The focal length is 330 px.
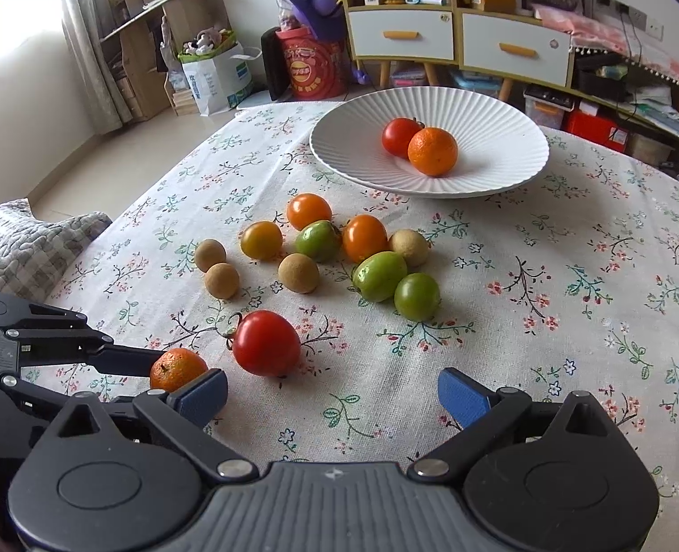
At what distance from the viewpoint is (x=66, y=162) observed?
153.8cm

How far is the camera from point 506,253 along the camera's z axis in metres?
0.21

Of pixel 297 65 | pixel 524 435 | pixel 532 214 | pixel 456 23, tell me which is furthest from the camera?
pixel 297 65

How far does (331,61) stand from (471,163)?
1.19 metres

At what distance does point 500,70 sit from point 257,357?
3.742ft

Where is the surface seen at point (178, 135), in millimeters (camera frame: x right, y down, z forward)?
(-767, -685, 1369)

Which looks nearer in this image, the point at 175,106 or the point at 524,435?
the point at 524,435

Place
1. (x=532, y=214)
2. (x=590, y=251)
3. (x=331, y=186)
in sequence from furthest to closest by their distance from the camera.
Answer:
(x=331, y=186)
(x=532, y=214)
(x=590, y=251)

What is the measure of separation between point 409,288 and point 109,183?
5.167 ft

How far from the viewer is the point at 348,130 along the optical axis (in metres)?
0.30

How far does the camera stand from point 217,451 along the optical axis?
5.9cm

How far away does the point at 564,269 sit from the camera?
19.4 centimetres

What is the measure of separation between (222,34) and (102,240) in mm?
1447

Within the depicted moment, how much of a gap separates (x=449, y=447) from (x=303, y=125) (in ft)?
1.31

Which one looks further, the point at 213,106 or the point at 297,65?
the point at 213,106

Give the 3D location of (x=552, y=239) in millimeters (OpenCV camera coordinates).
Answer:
(162, -29, 215)

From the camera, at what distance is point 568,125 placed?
34.77 inches

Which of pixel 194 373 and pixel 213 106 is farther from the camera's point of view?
pixel 213 106

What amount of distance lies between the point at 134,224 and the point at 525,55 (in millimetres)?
1129

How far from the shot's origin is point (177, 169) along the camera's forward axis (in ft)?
1.25

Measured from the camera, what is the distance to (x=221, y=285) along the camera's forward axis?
21.6cm

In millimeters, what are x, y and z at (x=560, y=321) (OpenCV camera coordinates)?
(139, 27, 175)

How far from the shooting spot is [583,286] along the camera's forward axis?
184 millimetres
